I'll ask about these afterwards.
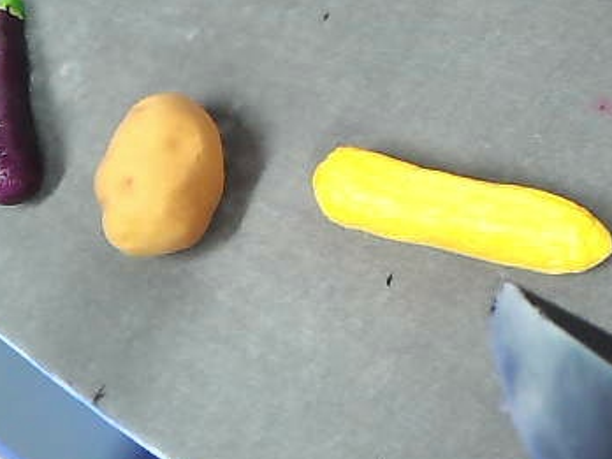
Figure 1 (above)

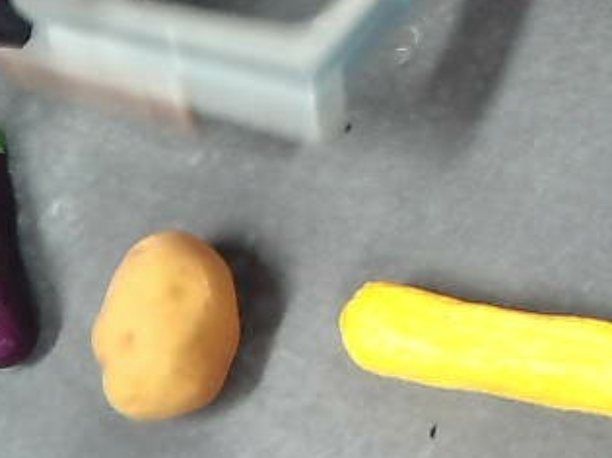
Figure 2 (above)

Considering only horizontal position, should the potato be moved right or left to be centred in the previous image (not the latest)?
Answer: right
